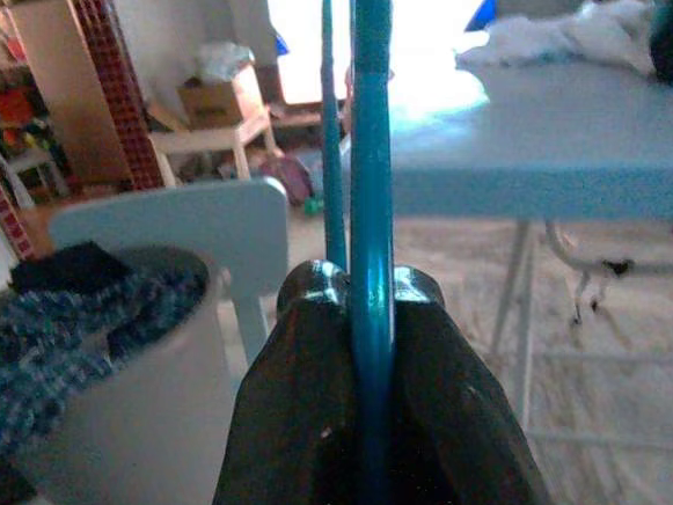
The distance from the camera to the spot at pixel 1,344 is 19.5 in.
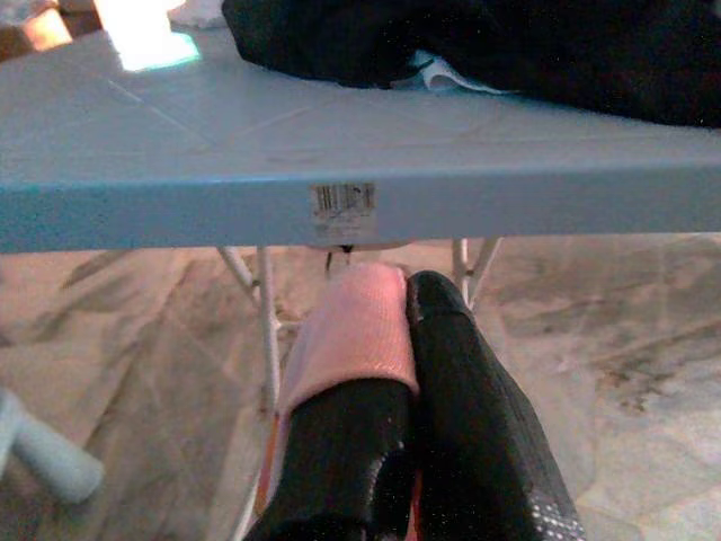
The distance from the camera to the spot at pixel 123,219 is 9.0 in.
